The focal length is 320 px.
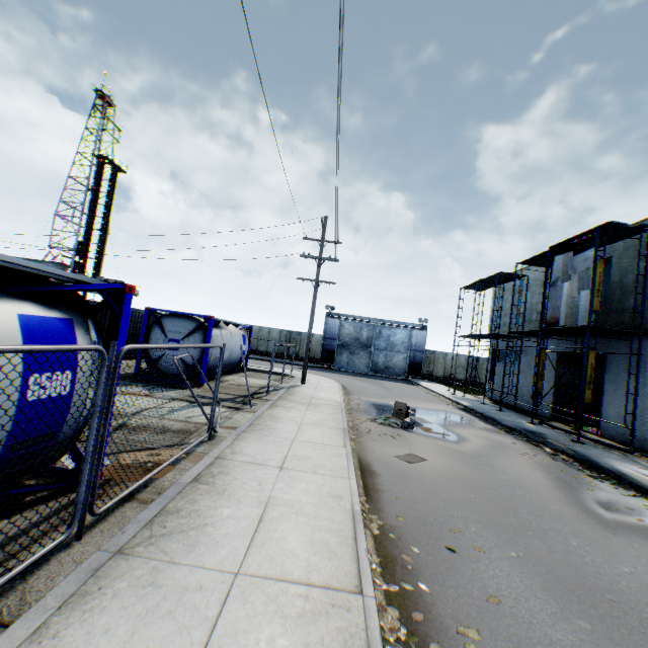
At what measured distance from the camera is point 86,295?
16.9ft

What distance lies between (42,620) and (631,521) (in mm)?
9600

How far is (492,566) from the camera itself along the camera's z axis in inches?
177

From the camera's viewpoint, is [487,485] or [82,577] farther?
[487,485]

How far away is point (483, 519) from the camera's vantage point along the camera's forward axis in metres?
5.82

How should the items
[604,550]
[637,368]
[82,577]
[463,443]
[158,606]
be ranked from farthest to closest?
1. [637,368]
2. [463,443]
3. [604,550]
4. [82,577]
5. [158,606]

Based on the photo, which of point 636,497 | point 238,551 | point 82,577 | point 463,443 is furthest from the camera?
point 463,443

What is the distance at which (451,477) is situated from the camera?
25.3 feet

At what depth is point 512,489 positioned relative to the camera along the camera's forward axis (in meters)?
7.49

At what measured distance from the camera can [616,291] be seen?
50.7 ft

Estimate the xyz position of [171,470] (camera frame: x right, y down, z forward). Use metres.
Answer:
(-2.64, 2.53, 5.61)

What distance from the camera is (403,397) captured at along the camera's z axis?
20.8 metres

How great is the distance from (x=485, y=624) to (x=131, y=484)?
195 inches

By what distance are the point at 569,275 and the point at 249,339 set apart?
56.1 feet

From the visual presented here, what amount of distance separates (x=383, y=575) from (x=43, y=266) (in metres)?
5.47

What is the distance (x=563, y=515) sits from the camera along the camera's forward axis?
646 centimetres

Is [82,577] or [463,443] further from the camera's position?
[463,443]

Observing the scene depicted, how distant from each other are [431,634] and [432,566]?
113 centimetres

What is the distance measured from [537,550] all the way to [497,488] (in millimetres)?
2448

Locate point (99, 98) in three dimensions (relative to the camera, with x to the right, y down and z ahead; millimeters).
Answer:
(-34198, -34353, 49406)

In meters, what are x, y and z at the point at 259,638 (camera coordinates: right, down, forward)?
(-0.54, 2.66, 2.74)

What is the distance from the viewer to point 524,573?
4445 mm

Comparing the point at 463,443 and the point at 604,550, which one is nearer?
the point at 604,550
